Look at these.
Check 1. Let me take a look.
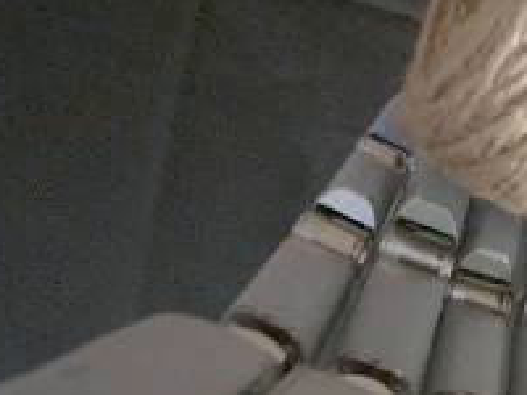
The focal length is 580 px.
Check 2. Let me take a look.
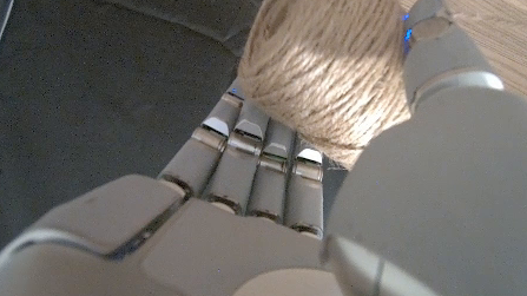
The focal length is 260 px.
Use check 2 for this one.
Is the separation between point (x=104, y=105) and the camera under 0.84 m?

yes

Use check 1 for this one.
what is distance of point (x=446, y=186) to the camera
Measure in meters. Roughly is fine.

0.12 m

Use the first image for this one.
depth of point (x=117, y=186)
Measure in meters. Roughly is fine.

0.50 m

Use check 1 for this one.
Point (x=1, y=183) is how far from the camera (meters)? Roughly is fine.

0.52 m

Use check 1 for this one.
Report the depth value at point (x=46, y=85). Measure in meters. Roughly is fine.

0.52 m

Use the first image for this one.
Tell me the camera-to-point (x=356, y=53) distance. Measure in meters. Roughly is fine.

0.47 m

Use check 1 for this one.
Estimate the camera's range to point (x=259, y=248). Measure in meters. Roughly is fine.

0.47 m

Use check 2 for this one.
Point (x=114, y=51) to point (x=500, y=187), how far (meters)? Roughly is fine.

0.53 m

